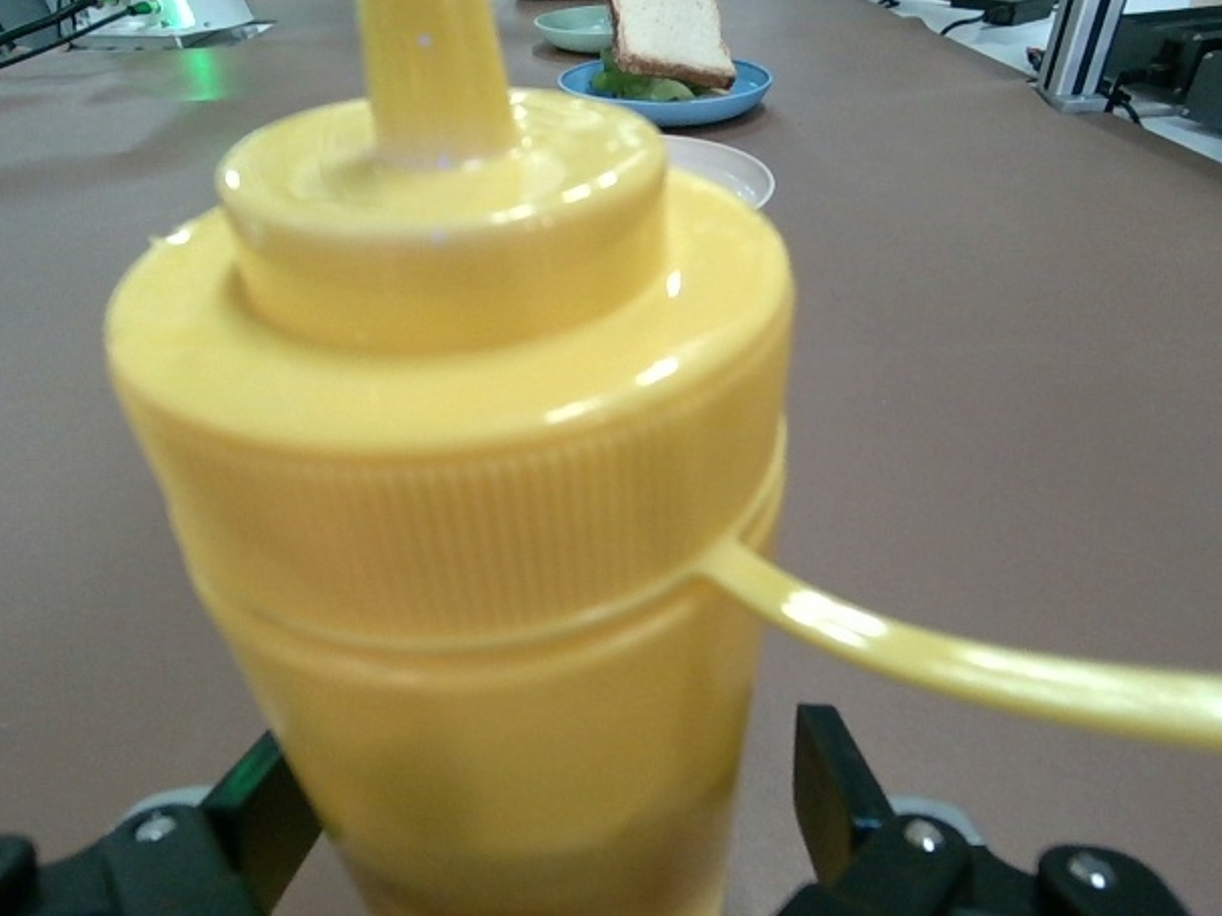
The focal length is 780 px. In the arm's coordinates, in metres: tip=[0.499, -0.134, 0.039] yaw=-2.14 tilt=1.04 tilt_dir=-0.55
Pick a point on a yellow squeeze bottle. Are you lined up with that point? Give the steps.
Yellow squeeze bottle: at (451, 383)
Going straight down, the gripper lands at: (573, 719)
Gap right in the image ≈ -0.004 m
Gap up in the image ≈ -0.027 m (measured parallel to the ground, though from here the point appears above the landing spot)
Image right, in the arm's axes = (cos(yaw), sin(yaw)) = (cos(-2.14), sin(-2.14)) = (-0.539, -0.842)
Image up, in the arm's axes = (-sin(yaw), cos(yaw)) = (0.842, -0.539)
Move = gap right · image right + gap up · image up = -0.004 · (-0.539, -0.842) + (-0.027) · (0.842, -0.539) = (-0.021, 0.018) m
Target = tip + move = (0.499, -0.134) + (-0.021, 0.018) = (0.478, -0.116) m
Length of the move = √((-0.021)² + 0.018²) = 0.028 m
Lined up (within 0.02 m)? 0.028 ≥ 0.02, so no
